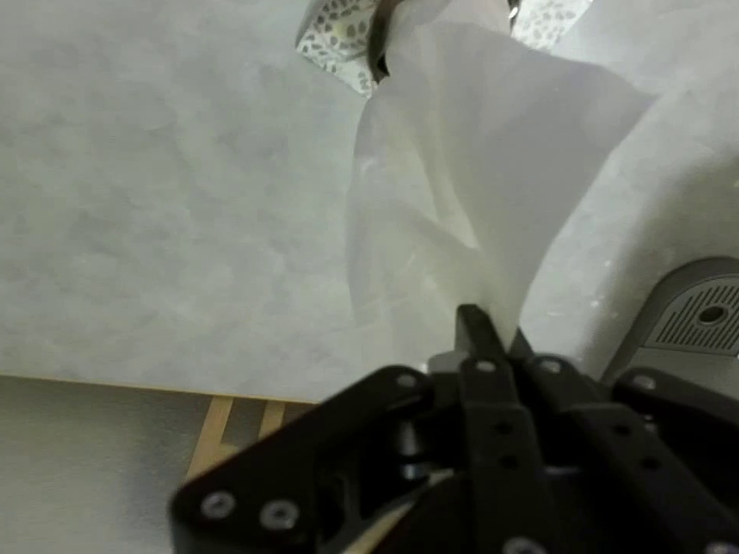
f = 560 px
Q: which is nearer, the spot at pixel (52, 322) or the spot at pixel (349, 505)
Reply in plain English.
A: The spot at pixel (349, 505) is in front.
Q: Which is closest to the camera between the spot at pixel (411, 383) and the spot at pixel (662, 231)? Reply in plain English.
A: It looks like the spot at pixel (411, 383) is nearer.
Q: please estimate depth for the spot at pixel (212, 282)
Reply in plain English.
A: That's 58.1 centimetres.
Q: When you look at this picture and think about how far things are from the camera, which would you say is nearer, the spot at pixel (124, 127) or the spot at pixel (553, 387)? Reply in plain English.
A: It's the spot at pixel (553, 387).
